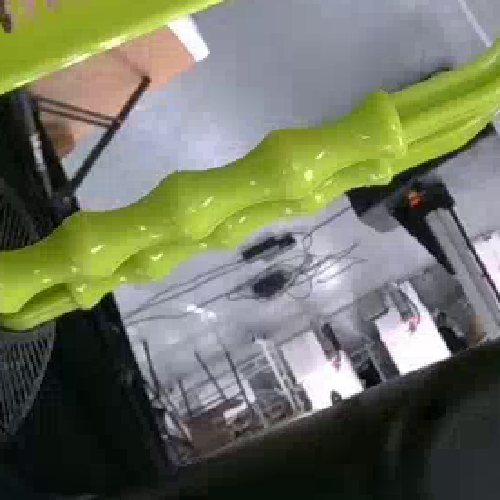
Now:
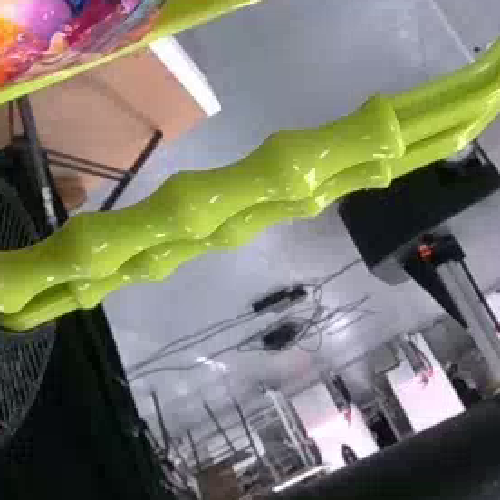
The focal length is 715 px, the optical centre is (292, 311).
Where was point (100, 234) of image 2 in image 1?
moved
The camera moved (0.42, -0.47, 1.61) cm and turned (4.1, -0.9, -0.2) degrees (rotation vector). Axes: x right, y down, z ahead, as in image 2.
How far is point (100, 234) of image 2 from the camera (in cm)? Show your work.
Match in image 1: it moved, so can't triangulate
Depth ~ 14.6 cm
